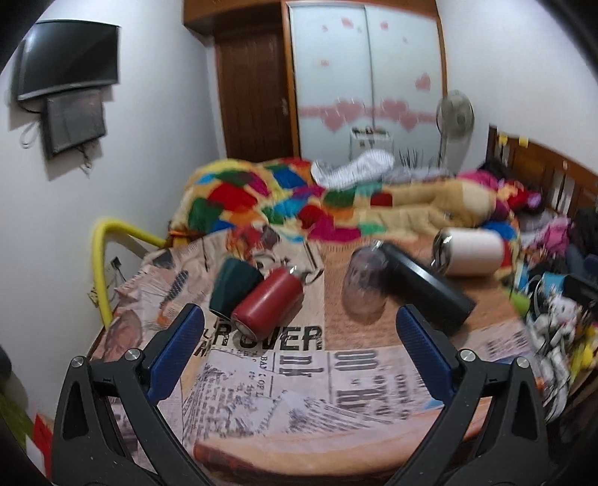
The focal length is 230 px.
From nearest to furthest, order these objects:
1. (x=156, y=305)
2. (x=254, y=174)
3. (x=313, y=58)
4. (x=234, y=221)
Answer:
(x=156, y=305), (x=234, y=221), (x=254, y=174), (x=313, y=58)

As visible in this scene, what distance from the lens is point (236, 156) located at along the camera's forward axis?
274.5 cm

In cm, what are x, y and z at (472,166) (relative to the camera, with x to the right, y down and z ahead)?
(150.5, -65.3, 151.6)

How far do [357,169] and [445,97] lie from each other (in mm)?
1204

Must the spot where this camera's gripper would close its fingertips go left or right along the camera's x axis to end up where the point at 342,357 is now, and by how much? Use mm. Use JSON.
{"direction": "right", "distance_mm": 58}

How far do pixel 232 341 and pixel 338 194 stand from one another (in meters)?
0.683

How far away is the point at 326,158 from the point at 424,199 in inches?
61.35

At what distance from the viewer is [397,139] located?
1.938 meters

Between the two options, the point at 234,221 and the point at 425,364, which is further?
the point at 234,221

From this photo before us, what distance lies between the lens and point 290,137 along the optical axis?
2579 mm

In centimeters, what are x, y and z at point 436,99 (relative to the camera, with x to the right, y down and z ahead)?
(135.9, -140.8, 166.3)

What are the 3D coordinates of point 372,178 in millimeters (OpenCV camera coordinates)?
(293, -251, 878)

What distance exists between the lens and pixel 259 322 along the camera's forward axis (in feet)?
0.950

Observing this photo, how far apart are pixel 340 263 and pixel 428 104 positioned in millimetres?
2151

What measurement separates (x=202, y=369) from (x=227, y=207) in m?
0.539

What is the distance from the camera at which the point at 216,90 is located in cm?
224.6

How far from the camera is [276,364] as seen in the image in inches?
10.98

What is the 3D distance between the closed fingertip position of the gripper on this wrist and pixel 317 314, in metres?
0.229

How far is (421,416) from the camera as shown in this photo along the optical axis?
0.187 m

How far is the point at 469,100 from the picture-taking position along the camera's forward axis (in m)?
1.308

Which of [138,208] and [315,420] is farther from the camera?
[138,208]

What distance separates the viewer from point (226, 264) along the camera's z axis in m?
0.352

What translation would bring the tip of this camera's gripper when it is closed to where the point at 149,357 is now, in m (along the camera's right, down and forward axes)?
(-0.057, 0.010, -0.066)

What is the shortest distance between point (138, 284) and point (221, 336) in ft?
1.146

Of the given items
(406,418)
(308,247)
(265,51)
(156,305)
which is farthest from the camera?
(265,51)

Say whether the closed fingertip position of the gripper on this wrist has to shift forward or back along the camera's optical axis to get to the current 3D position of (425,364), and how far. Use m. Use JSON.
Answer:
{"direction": "back", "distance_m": 0.055}

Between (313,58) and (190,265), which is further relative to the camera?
(313,58)
